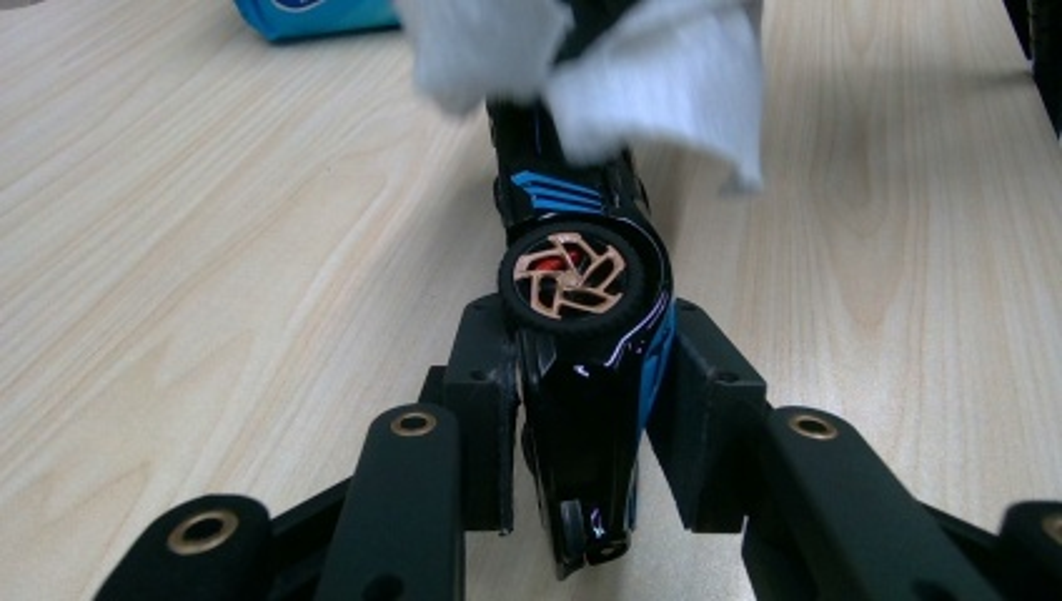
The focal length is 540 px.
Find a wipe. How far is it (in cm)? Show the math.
Location: (662, 81)
Endpoints: (432, 95), (762, 95)
Size in pixels = 762 - 432 = 330 px
Actual size: about 6.0 cm
Depth = focal length * actual size / size in pixels = 540 * 6.0 / 330 = 9.8 cm
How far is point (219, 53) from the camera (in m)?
0.257
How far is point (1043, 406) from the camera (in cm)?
13.3
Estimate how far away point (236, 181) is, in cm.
19.8
